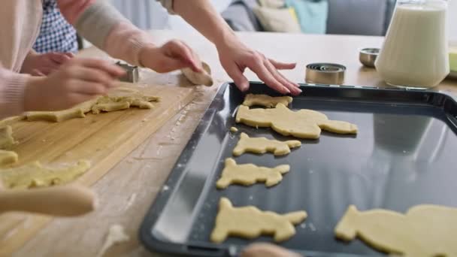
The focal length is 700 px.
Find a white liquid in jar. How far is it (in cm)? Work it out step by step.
Location: (415, 47)
Opposite edges: (404, 86), (426, 5)
Size in pixels = √((426 − 404)² + (86 − 5)²) = 84 px
Physical size ≈ 14.6 cm
Distance from the camera = focal length × physical size ÷ size in pixels = 700 × 14.6 ÷ 84 = 121.7 cm
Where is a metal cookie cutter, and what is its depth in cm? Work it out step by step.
Location: (325, 74)
Opposite edges: (306, 73), (343, 74)
Size in pixels = √((343 − 306)² + (74 − 73)²) = 37 px
Physical size ≈ 7.0 cm
Distance from the camera = focal length × physical size ÷ size in pixels = 700 × 7.0 ÷ 37 = 132.4 cm
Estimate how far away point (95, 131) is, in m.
1.037
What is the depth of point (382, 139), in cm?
105.7
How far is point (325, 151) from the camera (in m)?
1.018
